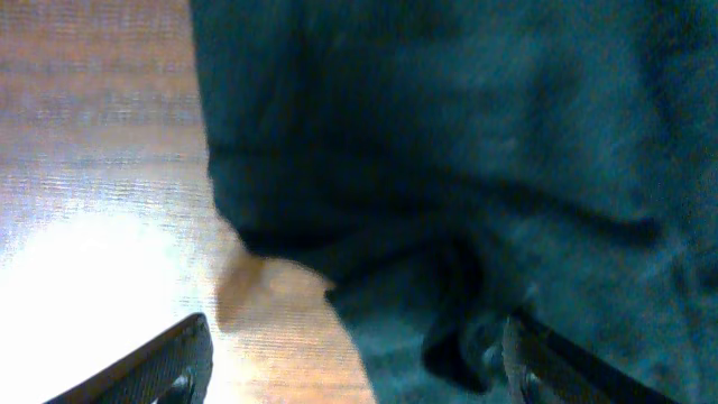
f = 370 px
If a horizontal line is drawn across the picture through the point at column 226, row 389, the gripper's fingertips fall above it.
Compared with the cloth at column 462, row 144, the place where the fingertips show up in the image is lower.
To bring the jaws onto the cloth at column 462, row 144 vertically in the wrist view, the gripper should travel 47 millimetres up.
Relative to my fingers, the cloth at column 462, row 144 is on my right.
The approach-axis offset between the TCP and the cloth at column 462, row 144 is 13 millimetres.
